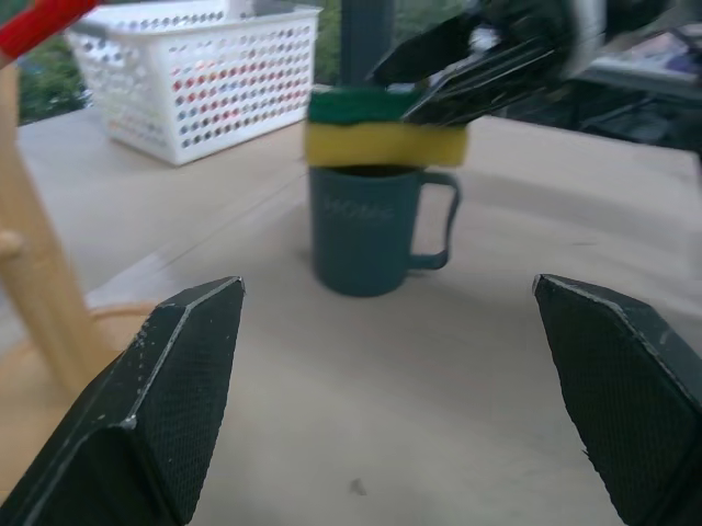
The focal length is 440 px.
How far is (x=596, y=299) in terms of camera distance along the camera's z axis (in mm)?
76

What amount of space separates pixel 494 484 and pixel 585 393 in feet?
0.454

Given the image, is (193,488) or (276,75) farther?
(276,75)

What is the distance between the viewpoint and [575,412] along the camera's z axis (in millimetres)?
83

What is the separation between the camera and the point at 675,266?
1.132ft

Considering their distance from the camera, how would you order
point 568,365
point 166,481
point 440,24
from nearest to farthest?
point 166,481
point 568,365
point 440,24

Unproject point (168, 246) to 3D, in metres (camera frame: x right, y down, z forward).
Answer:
(-0.148, -0.015, 0.350)

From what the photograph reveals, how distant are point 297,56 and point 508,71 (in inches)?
15.46

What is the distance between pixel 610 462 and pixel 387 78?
0.928ft

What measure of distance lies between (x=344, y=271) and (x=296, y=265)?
0.171 feet

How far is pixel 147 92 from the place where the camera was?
426 millimetres

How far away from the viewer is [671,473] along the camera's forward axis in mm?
57

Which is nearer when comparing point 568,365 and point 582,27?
point 568,365

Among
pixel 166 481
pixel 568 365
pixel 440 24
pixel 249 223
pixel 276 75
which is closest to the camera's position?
pixel 166 481

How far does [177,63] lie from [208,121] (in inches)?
2.69

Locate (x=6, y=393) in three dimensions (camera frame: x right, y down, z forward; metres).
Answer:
(-0.175, 0.066, 0.216)

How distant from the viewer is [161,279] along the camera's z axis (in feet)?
1.028

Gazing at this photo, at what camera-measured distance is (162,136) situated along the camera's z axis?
1.482 ft

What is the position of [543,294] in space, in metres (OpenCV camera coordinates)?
(0.043, 0.007, 0.096)

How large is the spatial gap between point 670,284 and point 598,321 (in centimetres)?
32.1

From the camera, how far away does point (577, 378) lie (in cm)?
8.1

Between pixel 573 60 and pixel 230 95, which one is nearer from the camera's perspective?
pixel 573 60

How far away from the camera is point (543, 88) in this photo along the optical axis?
213mm
